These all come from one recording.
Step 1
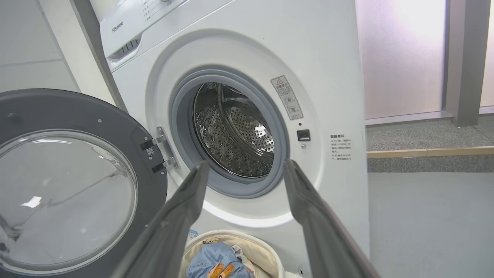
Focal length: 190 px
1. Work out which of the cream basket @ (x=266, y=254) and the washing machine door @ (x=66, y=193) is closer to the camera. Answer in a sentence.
Between the cream basket @ (x=266, y=254) and the washing machine door @ (x=66, y=193), the lens is nearest to the washing machine door.
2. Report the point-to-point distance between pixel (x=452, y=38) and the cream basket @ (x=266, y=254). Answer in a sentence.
As the crow flies, pixel (x=452, y=38) to the cream basket @ (x=266, y=254) is 1.17 m.
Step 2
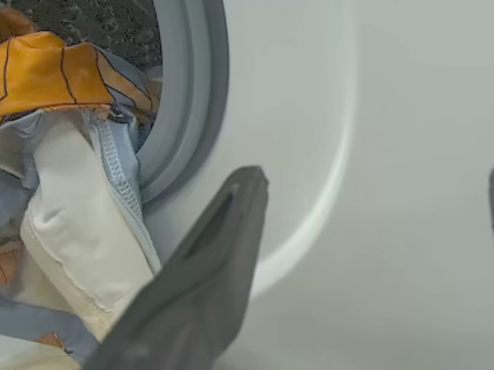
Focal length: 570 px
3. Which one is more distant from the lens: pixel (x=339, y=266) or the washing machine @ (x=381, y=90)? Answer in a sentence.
Of pixel (x=339, y=266) and the washing machine @ (x=381, y=90), the camera is farther from pixel (x=339, y=266).
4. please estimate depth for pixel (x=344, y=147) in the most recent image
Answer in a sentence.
Measured from the camera, pixel (x=344, y=147) in the most recent image is 0.24 m away.
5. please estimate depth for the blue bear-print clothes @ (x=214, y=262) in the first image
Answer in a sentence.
The distance between the lens and the blue bear-print clothes @ (x=214, y=262) in the first image is 0.46 m.
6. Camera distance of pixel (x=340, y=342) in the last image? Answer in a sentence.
Pixel (x=340, y=342) in the last image sits 0.34 m from the camera.
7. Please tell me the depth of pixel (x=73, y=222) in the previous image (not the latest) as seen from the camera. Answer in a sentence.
Pixel (x=73, y=222) in the previous image (not the latest) has a depth from the camera of 0.39 m.
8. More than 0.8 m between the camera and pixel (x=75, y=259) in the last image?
No.
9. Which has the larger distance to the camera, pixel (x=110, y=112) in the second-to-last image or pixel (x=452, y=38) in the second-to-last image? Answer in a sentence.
Of pixel (x=110, y=112) in the second-to-last image and pixel (x=452, y=38) in the second-to-last image, the more remote from the camera is pixel (x=452, y=38) in the second-to-last image.
